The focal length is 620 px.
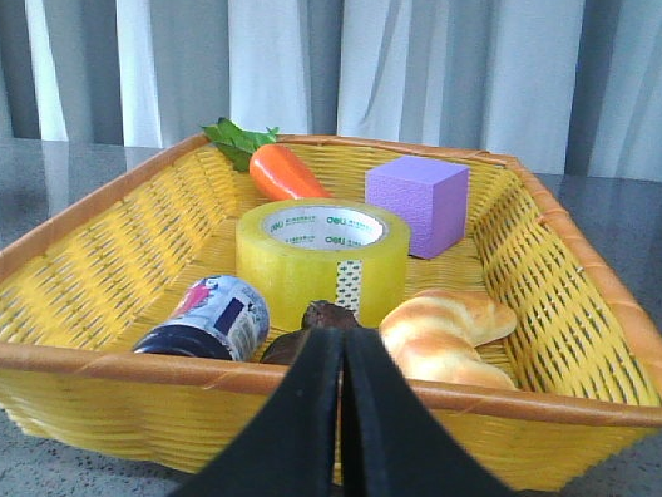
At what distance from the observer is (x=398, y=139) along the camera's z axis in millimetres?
745

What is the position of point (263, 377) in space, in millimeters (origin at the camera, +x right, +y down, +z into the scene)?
(-24, 45, 220)

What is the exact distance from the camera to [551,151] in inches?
29.06

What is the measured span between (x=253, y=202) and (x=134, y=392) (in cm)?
31.5

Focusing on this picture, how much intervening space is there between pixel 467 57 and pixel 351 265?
460 millimetres

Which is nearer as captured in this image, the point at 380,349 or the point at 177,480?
the point at 380,349

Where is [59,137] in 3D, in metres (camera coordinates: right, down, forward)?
(-0.342, -0.140, 0.783)

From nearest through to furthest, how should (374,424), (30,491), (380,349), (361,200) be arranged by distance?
1. (374,424)
2. (380,349)
3. (30,491)
4. (361,200)

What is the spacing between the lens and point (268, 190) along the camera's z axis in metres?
0.51

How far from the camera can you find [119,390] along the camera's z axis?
0.24m

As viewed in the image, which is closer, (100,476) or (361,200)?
(100,476)

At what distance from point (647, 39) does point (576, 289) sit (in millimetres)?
492

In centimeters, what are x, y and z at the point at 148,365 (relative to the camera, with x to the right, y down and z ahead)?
(-6.5, 4.2, 22.5)

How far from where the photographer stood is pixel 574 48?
681 millimetres

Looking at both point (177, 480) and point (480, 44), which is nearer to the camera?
point (177, 480)

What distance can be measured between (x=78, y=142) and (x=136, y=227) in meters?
0.45

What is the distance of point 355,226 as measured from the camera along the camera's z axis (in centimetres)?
42.7

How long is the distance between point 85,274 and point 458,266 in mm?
261

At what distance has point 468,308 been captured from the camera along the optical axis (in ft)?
1.11

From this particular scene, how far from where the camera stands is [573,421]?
0.21m

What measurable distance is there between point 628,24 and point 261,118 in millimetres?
432

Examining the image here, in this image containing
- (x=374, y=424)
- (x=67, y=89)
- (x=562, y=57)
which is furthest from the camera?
(x=67, y=89)

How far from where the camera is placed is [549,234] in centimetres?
38.3
